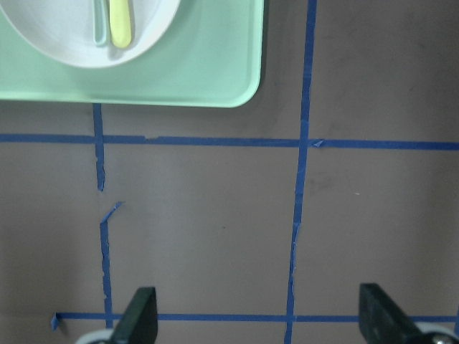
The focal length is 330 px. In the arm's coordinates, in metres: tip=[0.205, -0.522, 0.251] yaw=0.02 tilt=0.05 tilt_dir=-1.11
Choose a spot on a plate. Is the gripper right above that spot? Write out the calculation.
Plate: pixel (56, 26)
Going straight down, the gripper lands at: (237, 189)
Offset right in the picture ~ -0.196 m
Offset up in the picture ~ 0.192 m
Picture right, in the arm's axes = (cos(yaw), sin(yaw)) = (cos(0.02), sin(0.02)) = (1.000, 0.020)
Picture up, in the arm's axes = (-sin(yaw), cos(yaw)) = (-0.020, 1.000)
Move = offset right * picture right + offset up * picture up = -0.196 * (1.000, 0.020) + 0.192 * (-0.020, 1.000) = (-0.200, 0.188) m
Target = tip + move = (0.205, -0.522) + (-0.200, 0.188) = (0.005, -0.334) m
Distance to move = sqrt((-0.200)**2 + 0.188**2) = 0.274 m
Lined up (within 0.02 m)? 0.274 >= 0.02, so no
